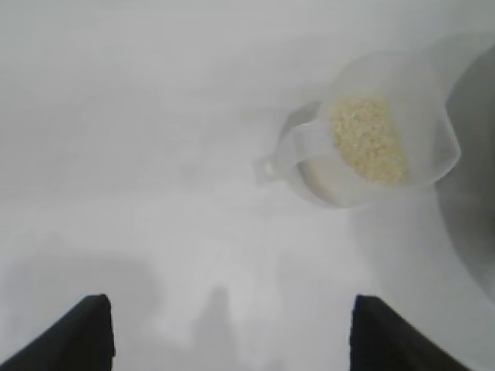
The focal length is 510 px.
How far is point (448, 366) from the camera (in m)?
0.089
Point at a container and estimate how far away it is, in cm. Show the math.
Position in the image: (396, 77)
Edges: (270, 165), (443, 104)
Size in pixels = √((443 − 270)² + (165 − 104)²) = 183 px
Real size ≈ 10.3 cm
Depth = focal length × real size / size in pixels = 510 × 10.3 / 183 = 28.7 cm
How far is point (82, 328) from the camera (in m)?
0.101
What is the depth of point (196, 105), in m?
0.317
